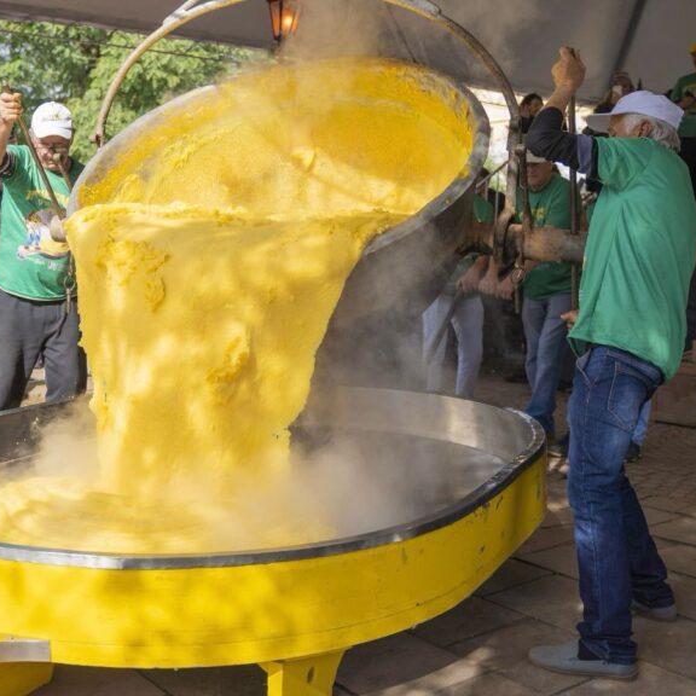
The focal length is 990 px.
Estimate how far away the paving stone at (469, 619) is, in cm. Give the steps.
Edge pixels: (414, 630), (523, 618)
Physical span ≈ 39.1 cm
Span in pixels = √((523 − 414)² + (630 − 618)²) = 110 px
Depth = focal length × physical span / span in pixels = 990 × 39.1 / 110 = 351.9 cm
